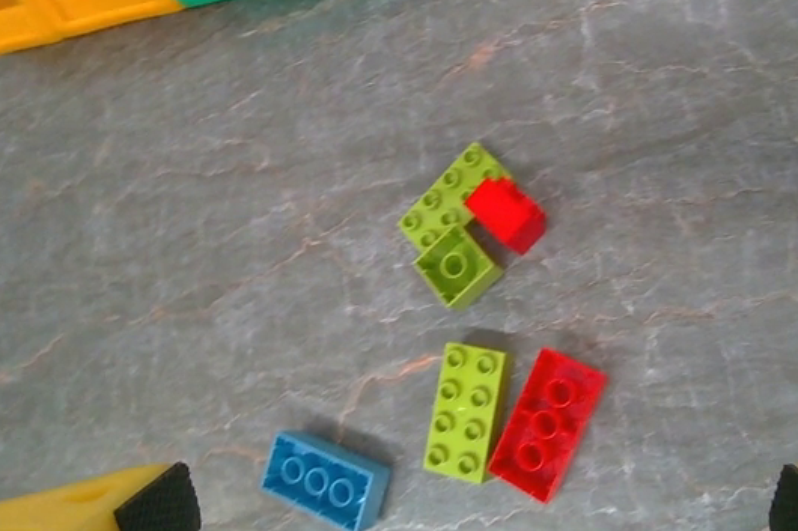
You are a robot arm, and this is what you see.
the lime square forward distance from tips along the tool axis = 21 cm
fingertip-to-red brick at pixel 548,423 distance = 19 cm
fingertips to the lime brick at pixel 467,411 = 20 cm
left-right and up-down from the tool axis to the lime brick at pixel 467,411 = Left by 1 cm and down by 12 cm
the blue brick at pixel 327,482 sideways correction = Left by 8 cm
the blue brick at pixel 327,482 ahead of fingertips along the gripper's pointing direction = 16 cm
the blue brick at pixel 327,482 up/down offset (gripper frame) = Down by 16 cm
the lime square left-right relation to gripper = Left
